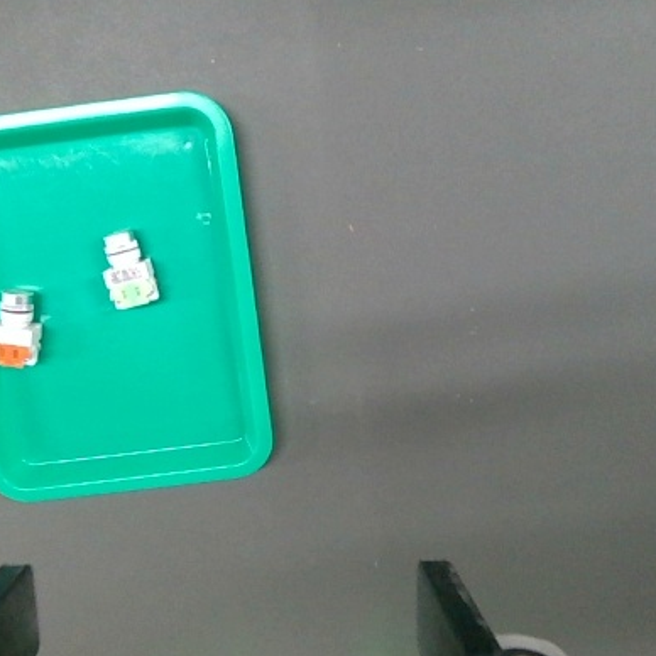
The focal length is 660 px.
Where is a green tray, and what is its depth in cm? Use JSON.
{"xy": [142, 398], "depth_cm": 60.3}
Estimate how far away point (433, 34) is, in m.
0.52
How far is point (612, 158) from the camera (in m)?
0.55
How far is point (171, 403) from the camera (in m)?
0.60
